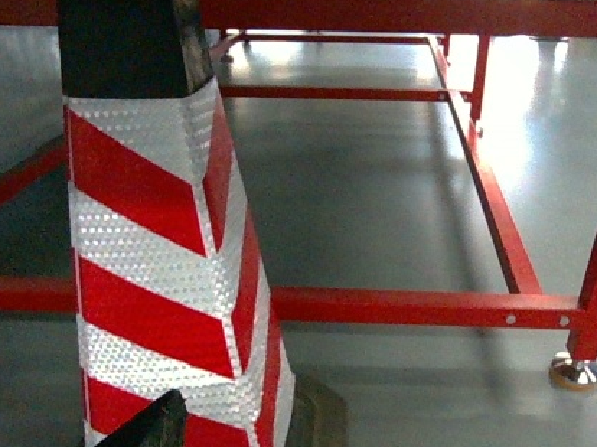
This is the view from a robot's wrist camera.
Operator: Is the spot at column 101, row 5 less than 20 cm from the camera?
A. Yes B. No
Robot: B
Operator: What's the range from the camera to the spot at column 82, row 365?
A. 95 cm B. 58 cm
Robot: B
Operator: Which is nearer to the camera, would you say: the spot at column 110, row 368 or the spot at column 503, row 313?
A. the spot at column 110, row 368 B. the spot at column 503, row 313
Robot: A
